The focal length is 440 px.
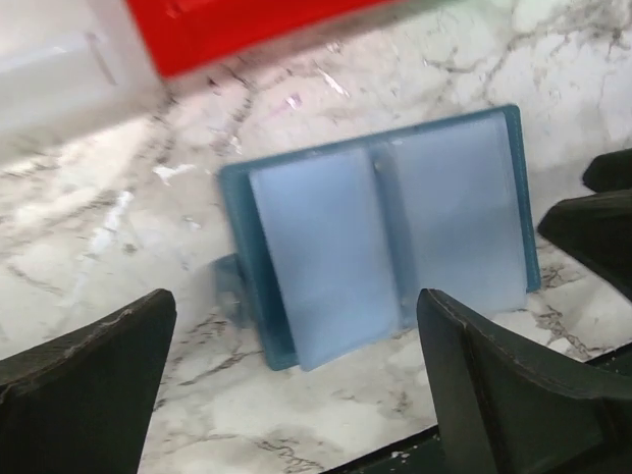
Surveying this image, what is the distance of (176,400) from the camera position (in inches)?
8.46

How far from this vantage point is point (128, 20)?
0.144 metres

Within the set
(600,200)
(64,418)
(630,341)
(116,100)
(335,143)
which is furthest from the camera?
(630,341)

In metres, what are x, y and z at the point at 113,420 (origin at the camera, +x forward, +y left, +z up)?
(0.102, 0.047, -0.043)

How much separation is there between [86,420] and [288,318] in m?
0.129

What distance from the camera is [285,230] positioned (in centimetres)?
21.2

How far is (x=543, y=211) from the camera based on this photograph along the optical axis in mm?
253

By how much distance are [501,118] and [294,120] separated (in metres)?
0.106

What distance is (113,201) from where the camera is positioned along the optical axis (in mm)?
198

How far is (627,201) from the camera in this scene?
0.434 feet

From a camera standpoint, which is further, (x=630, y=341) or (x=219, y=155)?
(x=630, y=341)

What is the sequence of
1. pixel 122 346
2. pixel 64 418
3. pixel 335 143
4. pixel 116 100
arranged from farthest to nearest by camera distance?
pixel 335 143 > pixel 116 100 > pixel 122 346 > pixel 64 418

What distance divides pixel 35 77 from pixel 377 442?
9.19 inches

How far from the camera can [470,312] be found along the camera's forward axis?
0.119 m

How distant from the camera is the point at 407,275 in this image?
22.5cm

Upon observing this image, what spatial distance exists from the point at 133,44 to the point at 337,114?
3.90 inches

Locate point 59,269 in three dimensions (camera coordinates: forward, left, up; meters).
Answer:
(0.196, 0.114, -0.015)

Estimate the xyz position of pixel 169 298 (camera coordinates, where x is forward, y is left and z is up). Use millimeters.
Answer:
(143, 48, -20)

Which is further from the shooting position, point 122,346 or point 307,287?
point 307,287

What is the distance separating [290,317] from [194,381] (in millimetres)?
57

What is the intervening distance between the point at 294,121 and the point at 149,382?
136 millimetres

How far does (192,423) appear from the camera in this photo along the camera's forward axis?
218mm

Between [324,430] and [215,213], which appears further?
[324,430]
